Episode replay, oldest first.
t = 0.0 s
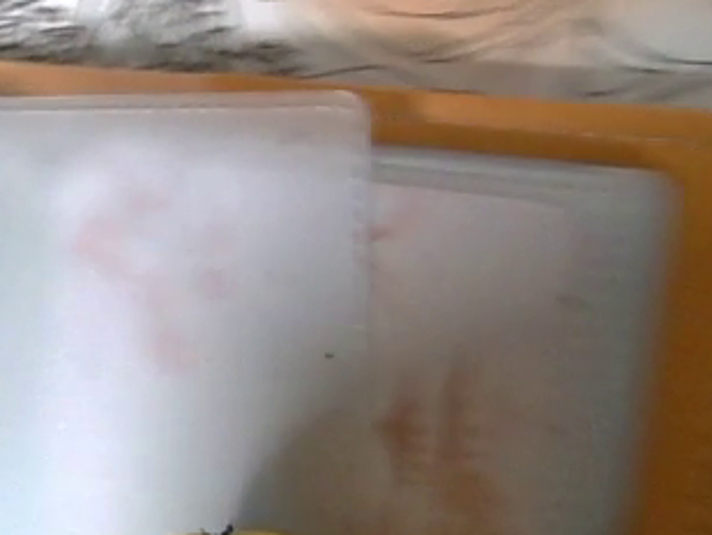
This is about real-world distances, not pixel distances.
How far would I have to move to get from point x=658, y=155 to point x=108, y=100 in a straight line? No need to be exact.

2 in

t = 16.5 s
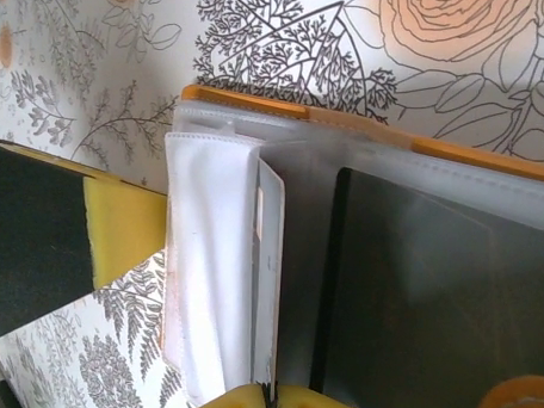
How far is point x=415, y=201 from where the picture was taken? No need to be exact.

4 in

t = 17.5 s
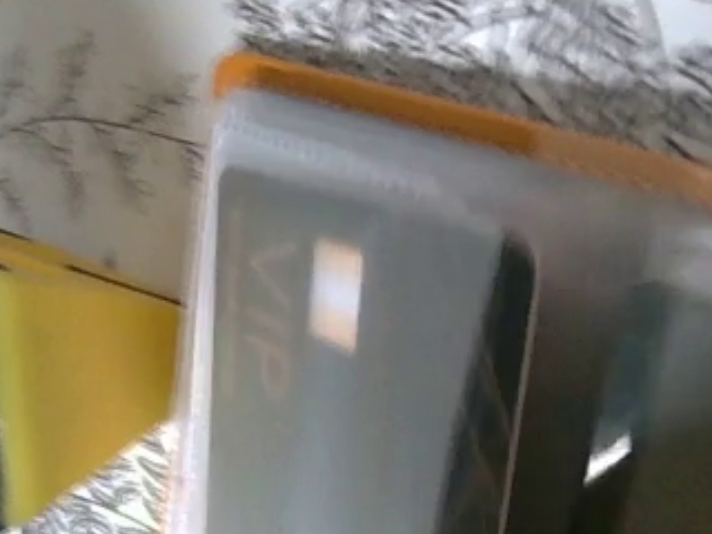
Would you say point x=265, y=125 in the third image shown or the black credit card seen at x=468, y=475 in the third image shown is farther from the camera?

point x=265, y=125 in the third image shown

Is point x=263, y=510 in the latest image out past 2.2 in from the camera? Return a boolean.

true

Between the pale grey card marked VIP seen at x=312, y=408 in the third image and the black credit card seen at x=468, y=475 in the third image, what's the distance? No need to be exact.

1 in

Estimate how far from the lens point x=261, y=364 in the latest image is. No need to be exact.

5 in

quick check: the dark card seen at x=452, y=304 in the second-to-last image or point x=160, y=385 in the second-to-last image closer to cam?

the dark card seen at x=452, y=304 in the second-to-last image

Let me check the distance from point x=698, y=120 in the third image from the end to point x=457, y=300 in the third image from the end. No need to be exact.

1 in

